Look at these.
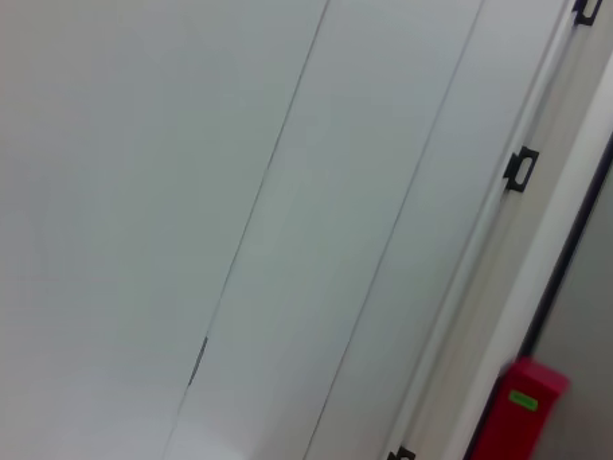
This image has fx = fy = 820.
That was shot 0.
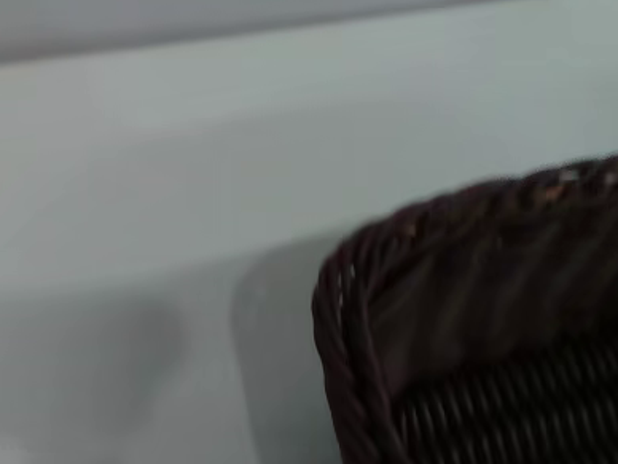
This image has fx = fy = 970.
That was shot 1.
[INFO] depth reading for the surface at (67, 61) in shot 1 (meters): 0.47
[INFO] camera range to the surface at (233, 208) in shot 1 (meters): 0.45
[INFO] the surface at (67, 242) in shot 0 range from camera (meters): 0.46
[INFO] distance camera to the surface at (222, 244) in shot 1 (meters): 0.44
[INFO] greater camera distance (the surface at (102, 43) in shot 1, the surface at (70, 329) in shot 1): surface at (102, 43) in shot 1
